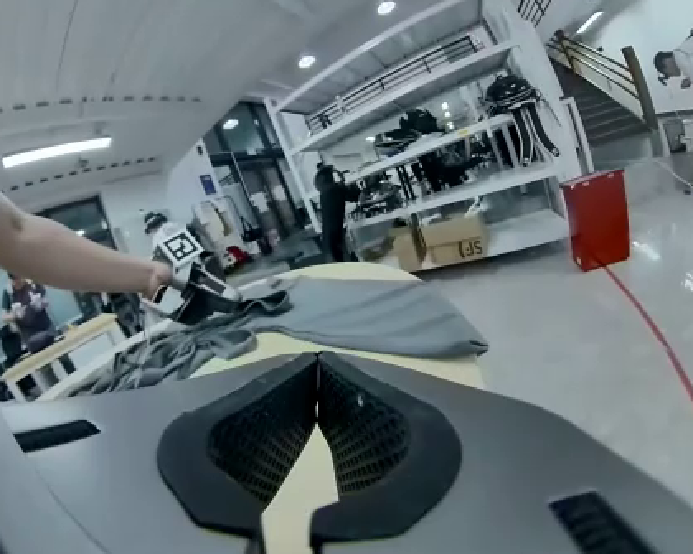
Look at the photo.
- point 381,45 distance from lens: 127.5cm
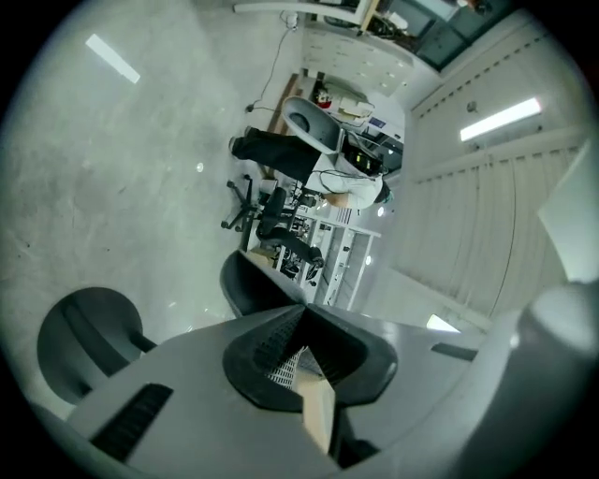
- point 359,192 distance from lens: 101.7cm
